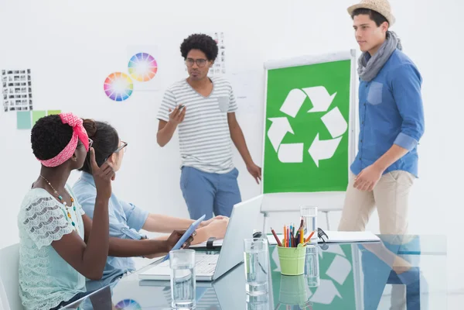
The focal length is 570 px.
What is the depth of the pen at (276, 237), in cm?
147.1
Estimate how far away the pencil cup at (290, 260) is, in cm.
146.7
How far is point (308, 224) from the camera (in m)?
1.946
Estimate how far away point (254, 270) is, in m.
1.336
